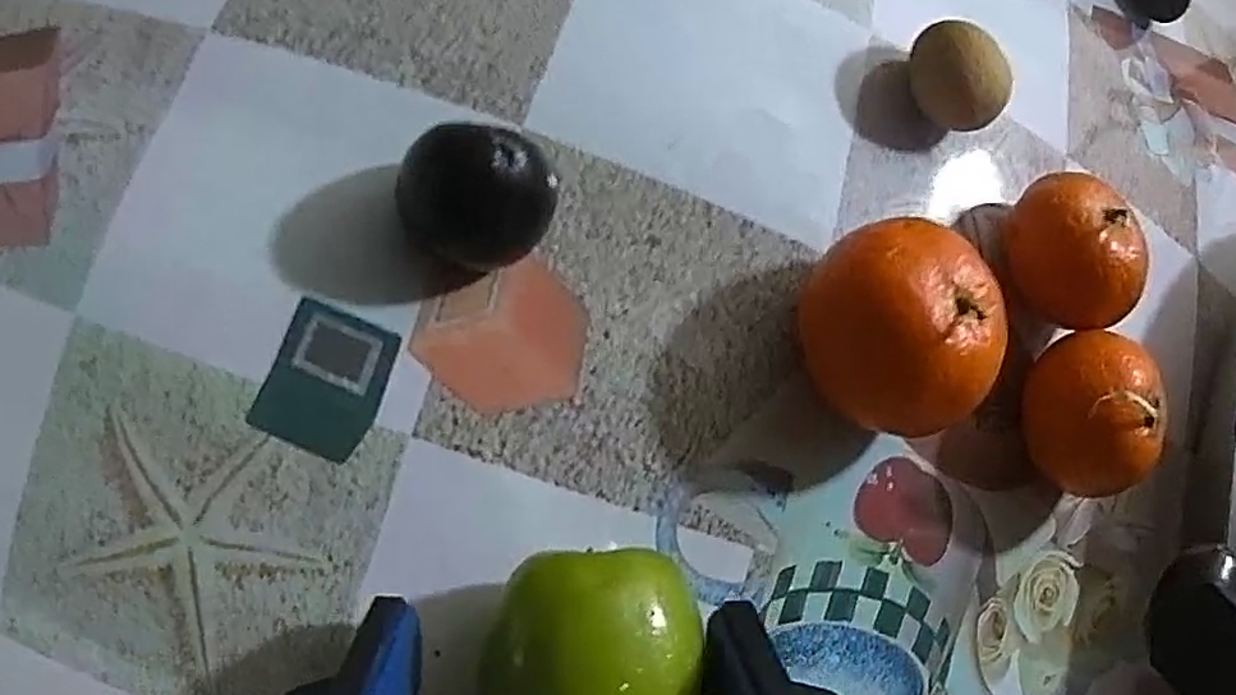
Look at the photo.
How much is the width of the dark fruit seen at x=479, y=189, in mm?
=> Somewhere near 26 mm.
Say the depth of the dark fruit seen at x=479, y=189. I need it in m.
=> That's 0.121 m.
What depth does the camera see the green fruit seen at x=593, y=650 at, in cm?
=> It's about 10.6 cm away.
